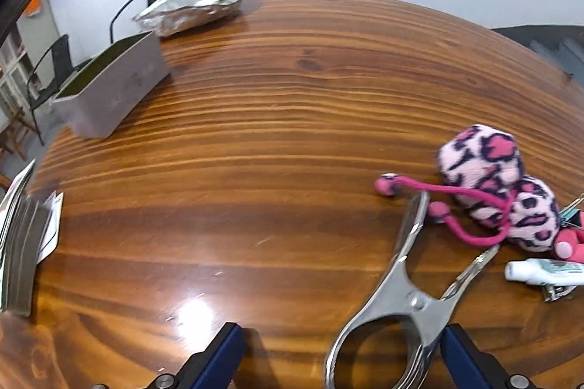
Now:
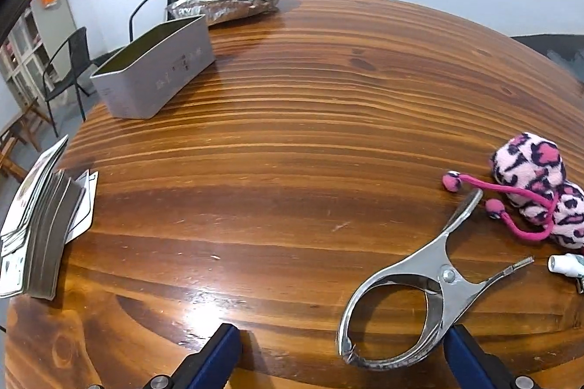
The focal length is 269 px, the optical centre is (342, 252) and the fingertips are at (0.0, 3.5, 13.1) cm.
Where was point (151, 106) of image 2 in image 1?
[107, 125]
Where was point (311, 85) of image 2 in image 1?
[257, 93]
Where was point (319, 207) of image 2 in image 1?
[247, 223]
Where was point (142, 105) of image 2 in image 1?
[99, 125]
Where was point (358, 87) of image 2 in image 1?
[302, 90]
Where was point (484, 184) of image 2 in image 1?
[424, 186]
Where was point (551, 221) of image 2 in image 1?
[507, 223]
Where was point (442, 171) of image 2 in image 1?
[379, 173]
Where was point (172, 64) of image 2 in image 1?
[125, 83]
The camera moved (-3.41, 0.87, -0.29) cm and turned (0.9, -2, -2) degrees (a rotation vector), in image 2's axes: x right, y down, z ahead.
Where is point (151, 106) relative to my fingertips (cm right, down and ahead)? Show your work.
In image 1: (107, 125)
Lens distortion: too large to triangulate
Depth ~ 16.3 cm
Right of the camera ~ -16.6 cm
Down from the camera ~ -12.7 cm
Offset = (right, down, depth) - fingertips = (-16.6, -12.7, 16.3) - (0.0, 3.5, 13.1) = (-16.6, -16.2, 3.2) cm
If I closed now, would that point be between the fingertips? no
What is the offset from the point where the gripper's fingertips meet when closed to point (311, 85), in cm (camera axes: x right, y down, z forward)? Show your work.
In image 1: (257, 93)
Lens distortion: too large to triangulate
Depth ~ 18.9 cm
Right of the camera ~ -2.5 cm
Down from the camera ~ -13.7 cm
Offset = (right, down, depth) - fingertips = (-2.5, -13.7, 18.9) - (0.0, 3.5, 13.1) = (-2.5, -17.2, 5.8) cm
If I closed now, would that point be between the fingertips? no
